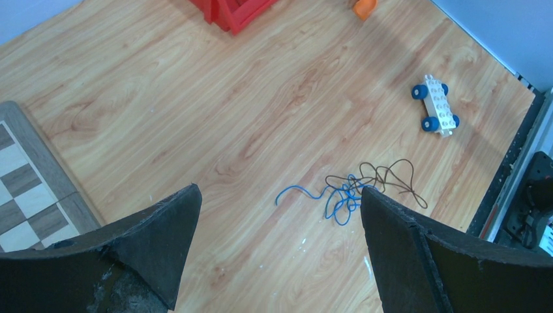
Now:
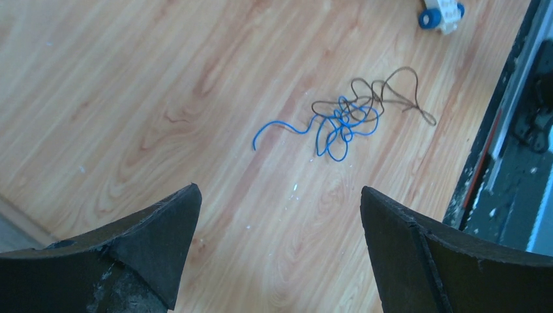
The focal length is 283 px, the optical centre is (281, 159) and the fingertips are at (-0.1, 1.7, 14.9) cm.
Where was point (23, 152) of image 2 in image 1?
[117, 179]
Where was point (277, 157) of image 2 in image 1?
[293, 214]
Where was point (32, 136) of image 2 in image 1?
[126, 169]
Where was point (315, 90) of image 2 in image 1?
[331, 166]
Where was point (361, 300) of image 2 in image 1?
out of view
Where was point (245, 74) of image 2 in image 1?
[278, 148]
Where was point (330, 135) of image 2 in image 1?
[338, 203]
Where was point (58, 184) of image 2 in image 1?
[132, 206]
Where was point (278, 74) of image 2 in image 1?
[303, 150]
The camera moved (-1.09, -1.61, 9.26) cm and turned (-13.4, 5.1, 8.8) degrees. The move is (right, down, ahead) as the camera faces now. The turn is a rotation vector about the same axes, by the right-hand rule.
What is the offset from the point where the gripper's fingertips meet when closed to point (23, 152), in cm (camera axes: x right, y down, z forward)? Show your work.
In image 1: (117, 179)
Lens distortion: small
With the camera's turn undone = (117, 179) rotated by (13.4, -5.1, -8.8) degrees = (82, 140)
Disparity in x = 82 − 23 = 59 px
Pixels from centre = 82 − 281 = -199 px
Depth = (focal length × move right − pixels from centre × move ahead) / disparity = (283 × (-1.09) − (-199) × 9.26) / 59 = (-308.47 − (-1842.74)) / 59 = 1534.27 / 59 = 26.0 cm
Right of the camera ≈ -24.1 cm
Down from the camera ≈ -0.6 cm
Offset = (right, down, depth) − fingertips = (-24.1, -0.6, 26.0) − (-0.1, 1.7, 14.9) = (-24.0, -2.3, 11.1) cm
Between the fingers? no
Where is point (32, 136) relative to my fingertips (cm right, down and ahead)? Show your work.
In image 1: (126, 169)
Lens distortion: small
With the camera's turn undone = (126, 169) rotated by (13.4, -5.1, -8.8) degrees = (88, 128)
Disparity in x = 88 − 32 = 56 px
Pixels from centre = 88 − 281 = -193 px
Depth = (focal length × move right − pixels from centre × move ahead) / disparity = (283 × (-1.09) − (-193) × 9.26) / 56 = (-308.47 − (-1787.18)) / 56 = 1478.71 / 56 = 26.4 cm
Right of the camera ≈ -23.5 cm
Down from the camera ≈ -2.1 cm
Offset = (right, down, depth) − fingertips = (-23.5, -2.1, 26.4) − (-0.1, 1.7, 14.9) = (-23.4, -3.8, 11.5) cm
Between the fingers? no
